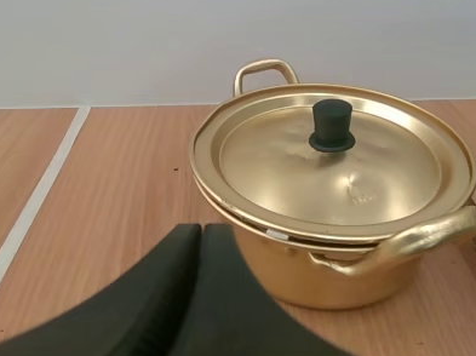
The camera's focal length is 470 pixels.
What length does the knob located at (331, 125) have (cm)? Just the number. 3.2
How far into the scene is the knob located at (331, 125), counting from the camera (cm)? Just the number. 27.6
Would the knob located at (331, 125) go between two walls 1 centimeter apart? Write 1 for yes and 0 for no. 0
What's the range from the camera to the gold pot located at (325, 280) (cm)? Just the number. 25.0
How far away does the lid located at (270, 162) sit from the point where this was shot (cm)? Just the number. 27.8
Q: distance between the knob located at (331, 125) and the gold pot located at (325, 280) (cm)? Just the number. 8.7
